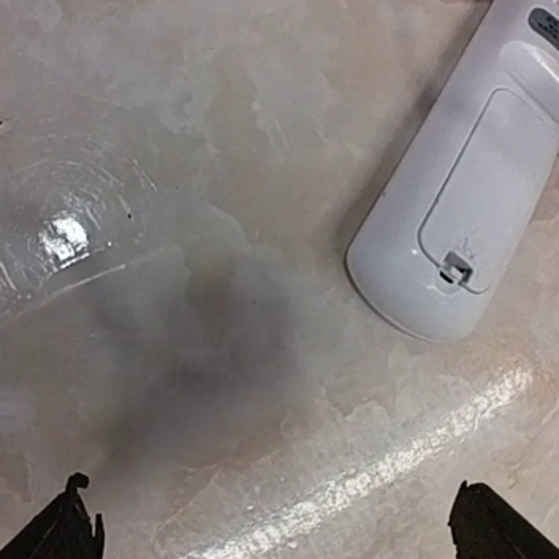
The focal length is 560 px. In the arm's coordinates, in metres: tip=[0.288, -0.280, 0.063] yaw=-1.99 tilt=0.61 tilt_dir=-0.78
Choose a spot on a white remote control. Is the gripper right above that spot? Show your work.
White remote control: at (439, 238)
Where the gripper would land: (223, 447)
Error right in the picture ≈ 0.055 m
Error up in the picture ≈ 0.056 m
Picture right, in the arm's axes = (cos(yaw), sin(yaw)) = (cos(-1.99), sin(-1.99)) = (-0.407, -0.913)
Picture up, in the arm's axes = (-sin(yaw), cos(yaw)) = (0.913, -0.407)
Move = error right * picture right + error up * picture up = 0.055 * (-0.407, -0.913) + 0.056 * (0.913, -0.407) = (0.029, -0.073) m
Target = tip + move = (0.288, -0.280) + (0.029, -0.073) = (0.317, -0.353) m
Length of the move = sqrt(0.029^2 + (-0.073)^2) = 0.079 m
Lined up (within 0.02 m)? 0.079 >= 0.02, so no
